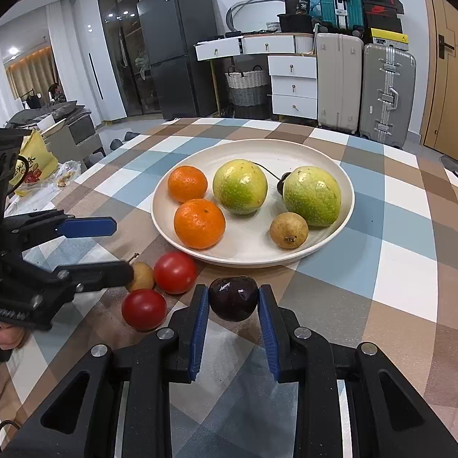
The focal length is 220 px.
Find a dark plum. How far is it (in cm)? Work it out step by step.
Location: (234, 299)
Edge pixels: (232, 276), (235, 322)
Apparent size = sqrt((235 - 232)^2 + (322 - 276)^2) = 46 px
Actual size ≈ 2.5 cm
Distance = focal length * actual size / apparent size = 220 * 2.5 / 46 = 12.0 cm
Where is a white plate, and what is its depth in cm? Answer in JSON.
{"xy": [248, 238], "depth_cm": 19.1}
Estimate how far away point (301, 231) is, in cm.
15.9
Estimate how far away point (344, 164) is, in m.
0.265
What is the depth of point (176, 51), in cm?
139.4
